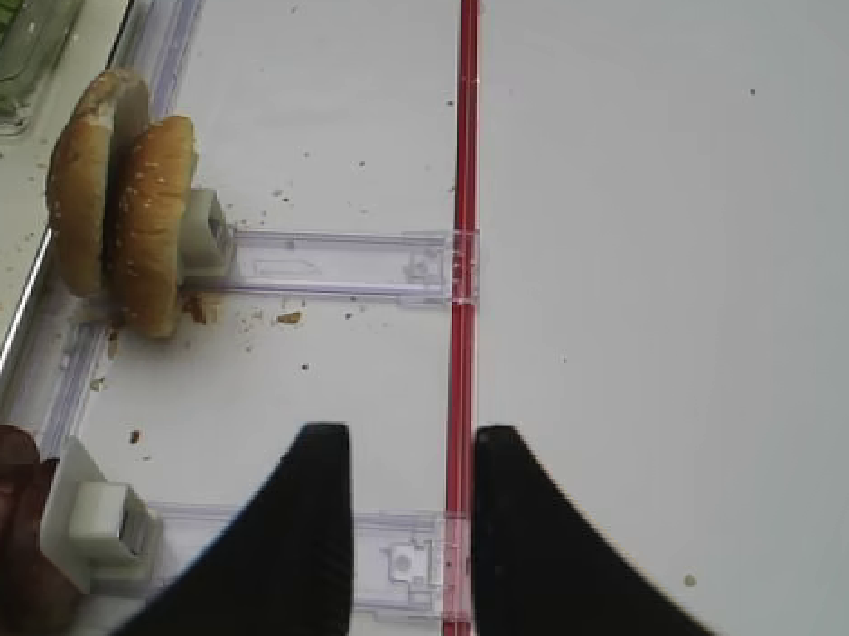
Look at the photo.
Input: In the eye-in-hand camera, how far vertically is the thin red strip from the gripper's approach line?
[1] down: 17.0 cm
[2] up: 17.0 cm
Output: 1
Input: What distance is the thin red strip from the camera at?
[1] 16.3 cm
[2] 31.7 cm
Output: 2
Input: In image terms, is the thin red strip left of the end effector?
[1] No
[2] Yes
Output: 1
